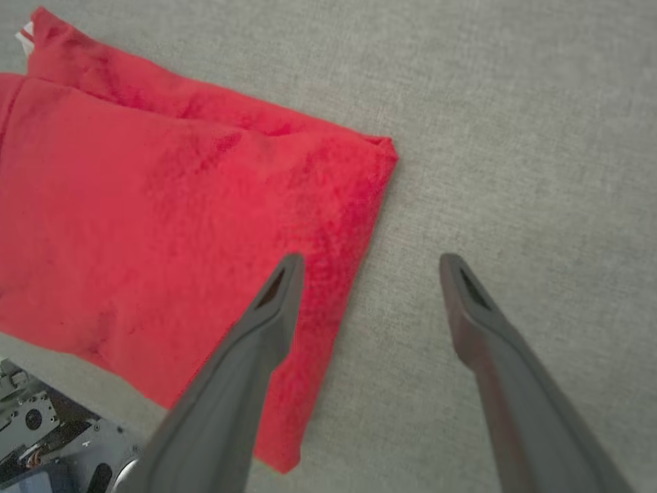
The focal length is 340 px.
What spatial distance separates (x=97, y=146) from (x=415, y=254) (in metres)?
0.16

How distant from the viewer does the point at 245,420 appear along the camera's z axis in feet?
0.22

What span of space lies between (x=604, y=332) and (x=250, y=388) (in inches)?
6.41

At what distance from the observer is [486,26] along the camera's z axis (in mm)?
175

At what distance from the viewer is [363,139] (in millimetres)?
159

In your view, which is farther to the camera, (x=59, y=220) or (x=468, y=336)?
(x=59, y=220)

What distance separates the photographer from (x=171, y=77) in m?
0.20

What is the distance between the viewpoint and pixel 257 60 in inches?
7.79

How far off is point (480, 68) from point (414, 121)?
0.151 feet

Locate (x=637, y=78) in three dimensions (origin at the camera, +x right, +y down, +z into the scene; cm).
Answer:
(16.1, -8.8, 15.6)

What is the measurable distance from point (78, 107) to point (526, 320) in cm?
24.0

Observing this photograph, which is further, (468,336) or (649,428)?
(649,428)

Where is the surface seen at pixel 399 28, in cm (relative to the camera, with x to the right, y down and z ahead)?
(3.9, -12.1, 18.4)

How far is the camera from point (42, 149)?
17.6 cm

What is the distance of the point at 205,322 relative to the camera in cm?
15.5

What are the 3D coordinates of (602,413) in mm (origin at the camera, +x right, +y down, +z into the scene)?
(127, 78, 143)

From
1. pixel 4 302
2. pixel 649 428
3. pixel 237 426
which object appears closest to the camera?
pixel 237 426

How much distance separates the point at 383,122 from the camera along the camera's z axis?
0.580 feet

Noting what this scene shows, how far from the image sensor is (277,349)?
0.09 meters

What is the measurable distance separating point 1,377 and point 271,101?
1.657 feet

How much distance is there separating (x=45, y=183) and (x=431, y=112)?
0.629 feet

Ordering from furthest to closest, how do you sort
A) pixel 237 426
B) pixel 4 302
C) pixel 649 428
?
pixel 4 302 → pixel 649 428 → pixel 237 426
